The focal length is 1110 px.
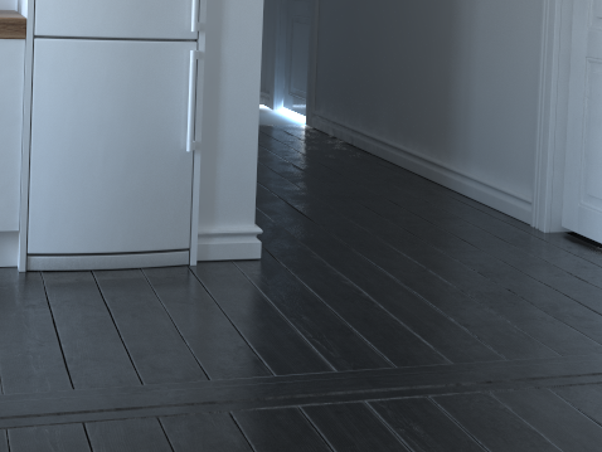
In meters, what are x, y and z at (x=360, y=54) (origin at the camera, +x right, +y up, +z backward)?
(0.38, 1.08, -6.98)

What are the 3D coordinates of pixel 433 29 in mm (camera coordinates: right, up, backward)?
(720, 1051, -5919)

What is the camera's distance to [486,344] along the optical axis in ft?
11.1

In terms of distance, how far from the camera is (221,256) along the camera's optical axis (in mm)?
4176

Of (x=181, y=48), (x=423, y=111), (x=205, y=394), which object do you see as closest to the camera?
(x=205, y=394)

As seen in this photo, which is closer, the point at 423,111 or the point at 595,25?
the point at 595,25

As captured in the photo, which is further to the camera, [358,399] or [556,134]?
[556,134]

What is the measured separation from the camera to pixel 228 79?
4.05 metres

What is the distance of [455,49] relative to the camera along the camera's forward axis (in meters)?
5.69

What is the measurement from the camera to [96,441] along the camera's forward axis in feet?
8.54

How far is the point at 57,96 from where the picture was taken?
12.5 ft

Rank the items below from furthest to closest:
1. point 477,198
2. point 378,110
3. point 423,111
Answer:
point 378,110 > point 423,111 > point 477,198

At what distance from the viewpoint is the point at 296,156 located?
21.6 ft

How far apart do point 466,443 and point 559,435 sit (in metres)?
0.24

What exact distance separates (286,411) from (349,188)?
295 cm

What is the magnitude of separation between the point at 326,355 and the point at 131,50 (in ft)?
4.31

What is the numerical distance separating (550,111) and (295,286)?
5.13ft

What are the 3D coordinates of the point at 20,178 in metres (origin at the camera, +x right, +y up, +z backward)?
(-0.97, 0.16, -3.86)

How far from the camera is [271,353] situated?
127 inches

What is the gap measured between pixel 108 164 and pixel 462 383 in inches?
59.7

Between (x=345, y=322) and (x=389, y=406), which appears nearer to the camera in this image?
(x=389, y=406)

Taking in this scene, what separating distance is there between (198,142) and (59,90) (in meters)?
0.53

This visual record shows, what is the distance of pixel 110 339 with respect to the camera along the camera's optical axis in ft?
10.7
